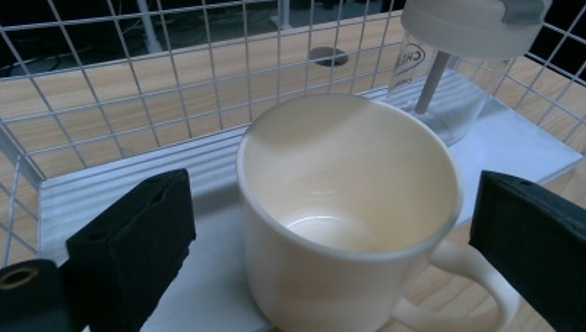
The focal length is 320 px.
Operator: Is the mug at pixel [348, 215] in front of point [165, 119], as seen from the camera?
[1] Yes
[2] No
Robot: [1] Yes
